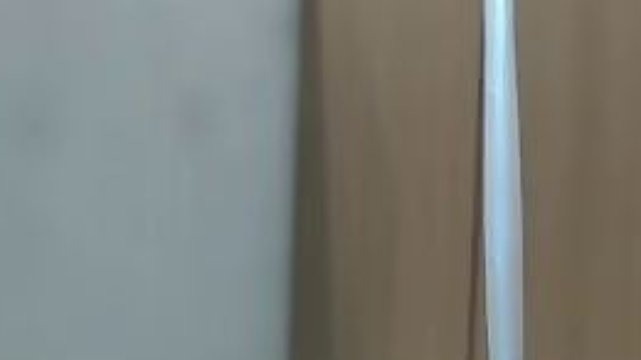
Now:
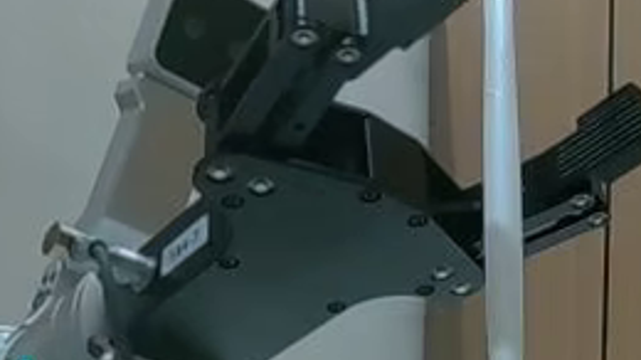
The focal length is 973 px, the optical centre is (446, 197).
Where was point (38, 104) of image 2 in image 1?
out of view
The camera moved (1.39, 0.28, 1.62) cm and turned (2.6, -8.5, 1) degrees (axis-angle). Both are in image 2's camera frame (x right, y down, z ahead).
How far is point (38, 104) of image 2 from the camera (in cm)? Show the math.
In image 1: out of view, so can't triangulate
Depth by eye ≈ 83.4 cm
